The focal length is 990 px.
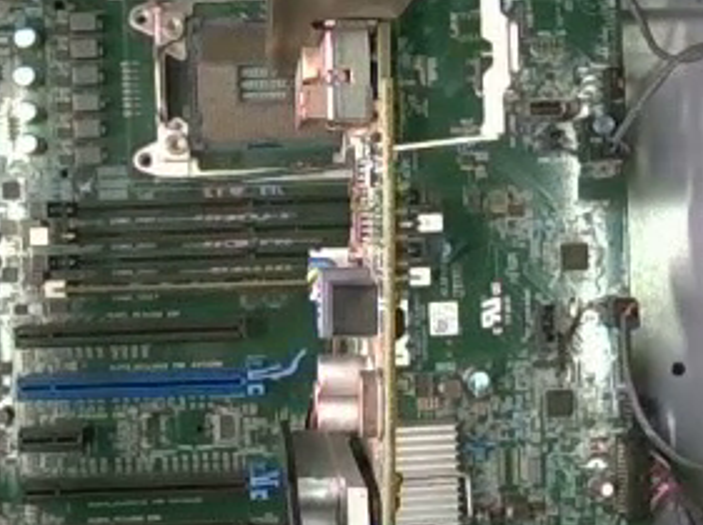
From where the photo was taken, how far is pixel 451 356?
1.295 feet

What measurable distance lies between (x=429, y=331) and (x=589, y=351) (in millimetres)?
65

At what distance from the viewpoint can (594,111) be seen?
0.40m

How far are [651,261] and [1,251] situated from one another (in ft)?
0.86

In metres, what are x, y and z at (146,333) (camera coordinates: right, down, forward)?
(-0.081, 0.028, 0.382)

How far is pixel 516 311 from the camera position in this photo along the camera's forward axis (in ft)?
1.30

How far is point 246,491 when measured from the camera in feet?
1.27

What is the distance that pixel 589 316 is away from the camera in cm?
39.9

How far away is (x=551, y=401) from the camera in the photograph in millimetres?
396

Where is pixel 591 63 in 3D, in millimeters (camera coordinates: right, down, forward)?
(95, -79, 398)

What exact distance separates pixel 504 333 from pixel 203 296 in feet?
0.39

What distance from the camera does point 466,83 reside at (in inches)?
15.52

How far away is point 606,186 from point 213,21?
0.553 ft

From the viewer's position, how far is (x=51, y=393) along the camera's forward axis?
14.85 inches

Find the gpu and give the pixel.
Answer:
(359, 408)

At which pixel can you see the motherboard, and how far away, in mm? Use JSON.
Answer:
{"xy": [113, 158], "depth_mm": 382}
